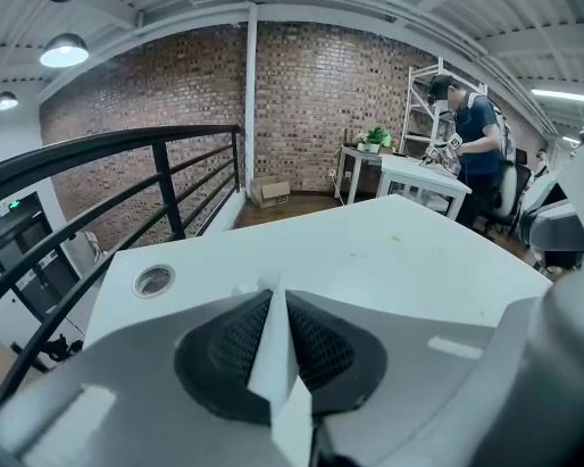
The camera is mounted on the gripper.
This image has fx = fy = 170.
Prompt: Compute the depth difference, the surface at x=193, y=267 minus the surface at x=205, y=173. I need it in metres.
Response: about -1.89 m

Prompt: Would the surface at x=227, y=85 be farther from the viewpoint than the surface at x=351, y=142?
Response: nope

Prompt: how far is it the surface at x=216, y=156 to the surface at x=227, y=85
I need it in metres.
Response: about 0.94 m

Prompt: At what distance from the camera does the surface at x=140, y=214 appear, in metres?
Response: about 2.39 m

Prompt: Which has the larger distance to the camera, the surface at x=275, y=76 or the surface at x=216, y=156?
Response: the surface at x=216, y=156

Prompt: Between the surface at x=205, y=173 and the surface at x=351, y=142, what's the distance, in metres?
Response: about 2.08 m

